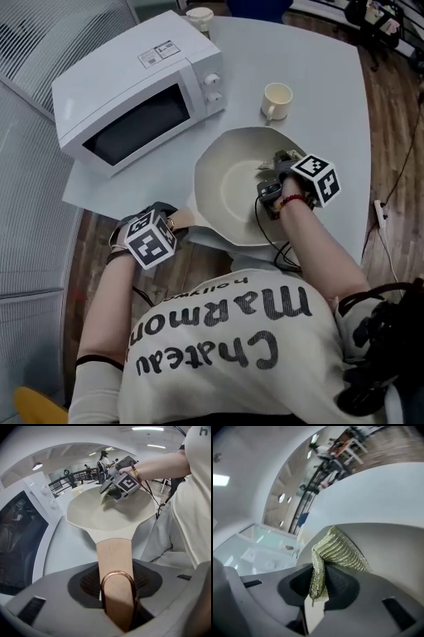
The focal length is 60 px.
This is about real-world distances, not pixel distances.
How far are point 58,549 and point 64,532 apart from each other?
0.248ft

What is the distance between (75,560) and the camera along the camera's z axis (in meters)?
0.166

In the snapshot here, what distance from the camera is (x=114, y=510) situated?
0.269 m

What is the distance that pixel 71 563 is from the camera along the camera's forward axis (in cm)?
16.2

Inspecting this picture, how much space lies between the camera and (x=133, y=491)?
0.160 m

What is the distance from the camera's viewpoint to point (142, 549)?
157 mm

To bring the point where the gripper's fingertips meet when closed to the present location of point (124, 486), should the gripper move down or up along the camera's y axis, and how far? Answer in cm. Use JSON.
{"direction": "up", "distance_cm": 17.9}

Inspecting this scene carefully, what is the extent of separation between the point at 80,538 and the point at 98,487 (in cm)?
25.2

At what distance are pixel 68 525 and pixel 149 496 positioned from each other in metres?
0.340

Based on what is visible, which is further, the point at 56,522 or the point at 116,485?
the point at 56,522

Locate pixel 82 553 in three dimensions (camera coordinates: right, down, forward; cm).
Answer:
(-7.0, 6.4, 17.7)

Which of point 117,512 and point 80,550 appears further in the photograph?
point 117,512

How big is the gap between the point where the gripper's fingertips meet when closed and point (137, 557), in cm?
8.1

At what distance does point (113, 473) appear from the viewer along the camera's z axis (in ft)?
0.500

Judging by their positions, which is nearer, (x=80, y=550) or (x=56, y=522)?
(x=80, y=550)

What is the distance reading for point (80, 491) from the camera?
0.318 metres

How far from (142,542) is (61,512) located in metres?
0.396

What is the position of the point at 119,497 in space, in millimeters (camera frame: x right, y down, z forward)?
(48, -122, 204)

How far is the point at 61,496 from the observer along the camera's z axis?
599 millimetres

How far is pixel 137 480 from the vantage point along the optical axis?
0.135 meters

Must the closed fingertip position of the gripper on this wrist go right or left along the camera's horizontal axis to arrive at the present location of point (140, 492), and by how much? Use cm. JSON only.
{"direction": "right", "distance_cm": 11.2}

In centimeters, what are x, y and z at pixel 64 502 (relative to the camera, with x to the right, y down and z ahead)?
(-33.8, -23.0, 43.8)

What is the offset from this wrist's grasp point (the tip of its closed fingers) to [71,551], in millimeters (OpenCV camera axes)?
(-131, 12, 76)

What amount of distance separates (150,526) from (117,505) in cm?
17.3

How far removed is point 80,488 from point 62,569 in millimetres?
398
